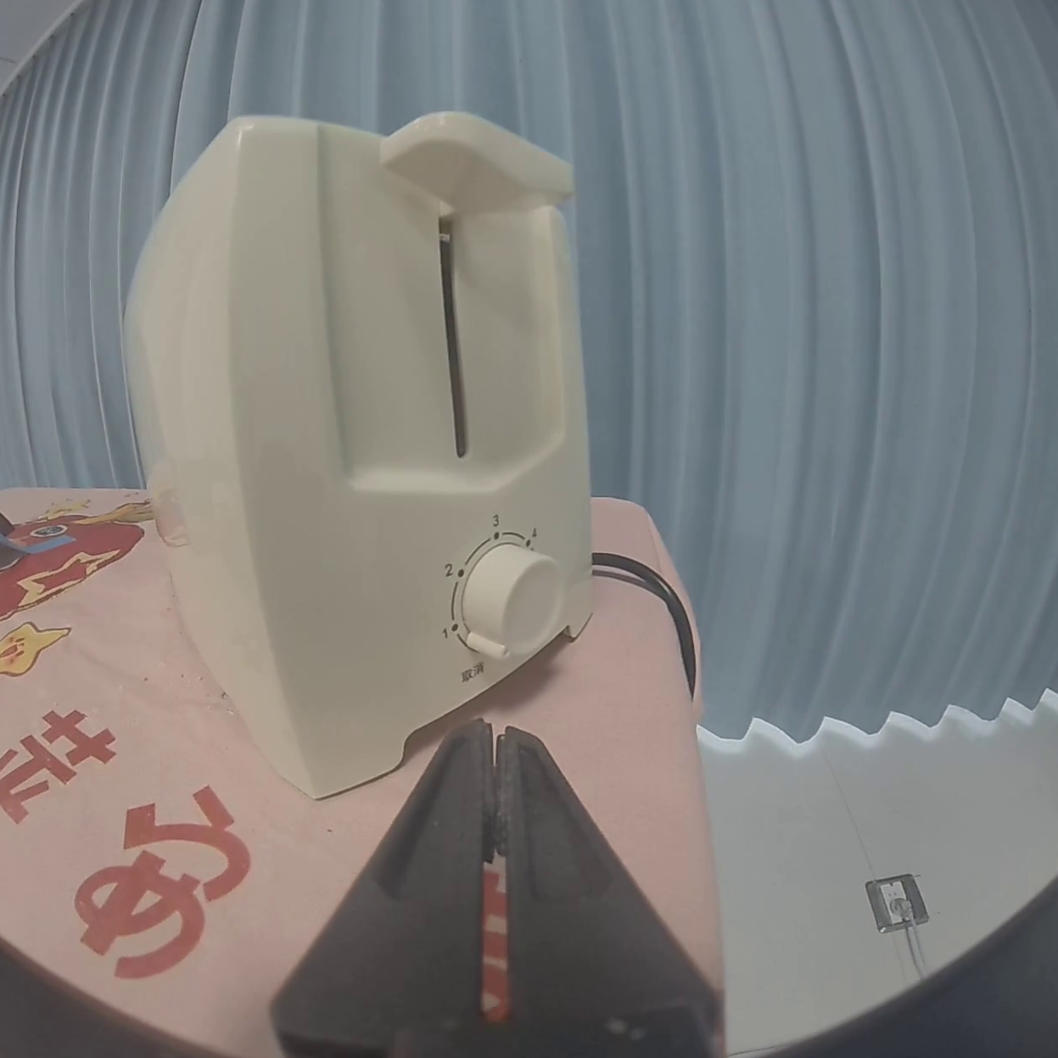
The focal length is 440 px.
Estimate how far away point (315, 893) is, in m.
0.070
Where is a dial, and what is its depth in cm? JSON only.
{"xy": [509, 599], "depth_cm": 10.8}
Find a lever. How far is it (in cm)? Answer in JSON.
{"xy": [477, 163], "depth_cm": 7.7}
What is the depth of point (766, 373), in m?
0.721
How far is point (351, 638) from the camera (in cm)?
9.4
